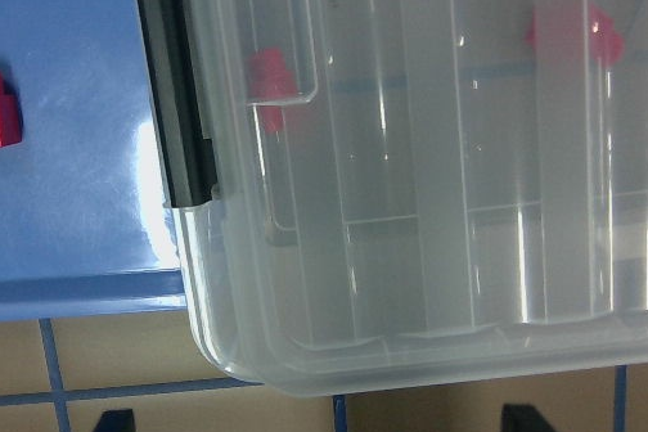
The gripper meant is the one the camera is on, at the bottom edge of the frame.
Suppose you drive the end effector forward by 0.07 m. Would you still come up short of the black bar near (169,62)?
Yes

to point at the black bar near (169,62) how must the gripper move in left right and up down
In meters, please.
Depth aside, aligning with the black bar near (169,62) needs a move of 0.060 m to the left and 0.111 m up.

